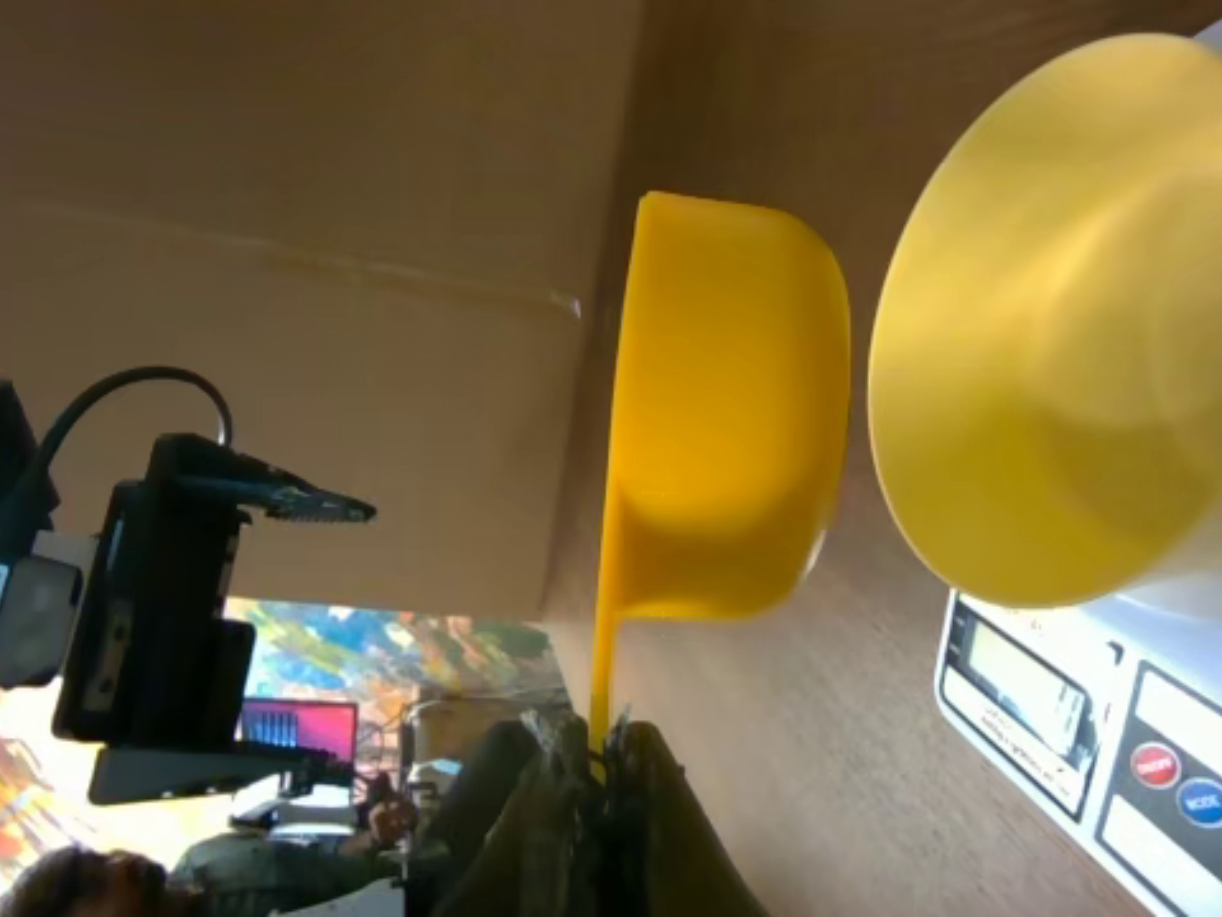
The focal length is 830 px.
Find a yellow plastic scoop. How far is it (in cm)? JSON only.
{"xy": [734, 334], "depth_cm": 10.9}
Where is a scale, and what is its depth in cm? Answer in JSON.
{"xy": [1220, 747], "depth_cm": 19.2}
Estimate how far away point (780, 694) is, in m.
0.44
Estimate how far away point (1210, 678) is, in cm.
19.5
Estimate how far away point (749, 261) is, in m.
0.11
